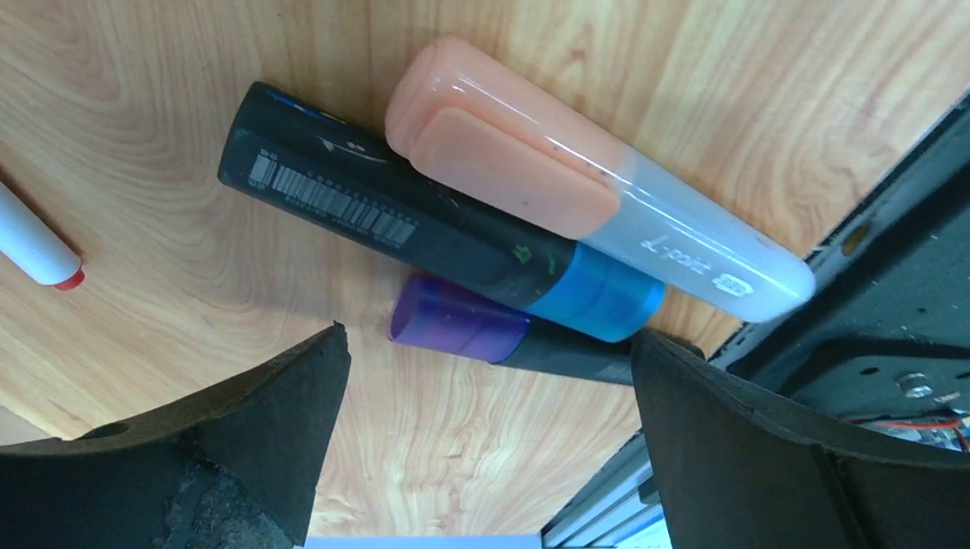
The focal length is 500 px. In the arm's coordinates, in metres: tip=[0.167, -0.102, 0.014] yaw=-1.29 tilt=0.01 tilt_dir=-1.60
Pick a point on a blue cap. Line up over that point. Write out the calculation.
Blue cap: at (598, 291)
Where the gripper would land: (489, 337)
Error right in the picture ≈ 0.027 m
Error up in the picture ≈ 0.032 m
Picture right, in the arm's axes = (cos(yaw), sin(yaw)) = (cos(-1.29), sin(-1.29)) = (0.277, -0.961)
Picture up, in the arm's axes = (-sin(yaw), cos(yaw)) = (0.961, 0.277)
Move = error right × picture right + error up × picture up = 0.027 × (0.277, -0.961) + 0.032 × (0.961, 0.277) = (0.038, -0.017) m
Target = tip + move = (0.167, -0.102) + (0.038, -0.017) = (0.205, -0.119) m
Distance to move = √(0.038² + (-0.017)²) = 0.042 m
Lined up before moving (within 0.02 m)? 0.042 ≥ 0.02, so no
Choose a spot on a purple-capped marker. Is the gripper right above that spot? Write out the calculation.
Purple-capped marker: at (458, 324)
Where the gripper would land: (489, 337)
Error right in the picture ≈ -0.008 m
Error up in the picture ≈ 0.017 m
Picture right, in the arm's axes = (cos(yaw), sin(yaw)) = (cos(-1.29), sin(-1.29)) = (0.277, -0.961)
Picture up, in the arm's axes = (-sin(yaw), cos(yaw)) = (0.961, 0.277)
Move = error right × picture right + error up × picture up = -0.008 × (0.277, -0.961) + 0.017 × (0.961, 0.277) = (0.014, 0.012) m
Target = tip + move = (0.167, -0.102) + (0.014, 0.012) = (0.181, -0.090) m
Distance to move = √(0.014² + 0.012²) = 0.018 m
Lined up (within 0.02 m)? 0.018 < 0.02, so yes
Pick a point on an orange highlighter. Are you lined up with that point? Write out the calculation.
Orange highlighter: at (595, 189)
Where the gripper would land: (489, 337)
Error right in the picture ≈ 0.020 m
Error up in the picture ≈ 0.066 m
Picture right, in the arm's axes = (cos(yaw), sin(yaw)) = (cos(-1.29), sin(-1.29)) = (0.277, -0.961)
Picture up, in the arm's axes = (-sin(yaw), cos(yaw)) = (0.961, 0.277)
Move = error right × picture right + error up × picture up = 0.020 × (0.277, -0.961) + 0.066 × (0.961, 0.277) = (0.069, -0.001) m
Target = tip + move = (0.167, -0.102) + (0.069, -0.001) = (0.236, -0.103) m
Distance to move = √(0.069² + (-0.001)²) = 0.069 m
Lined up (within 0.02 m)? 0.069 ≥ 0.02, so no
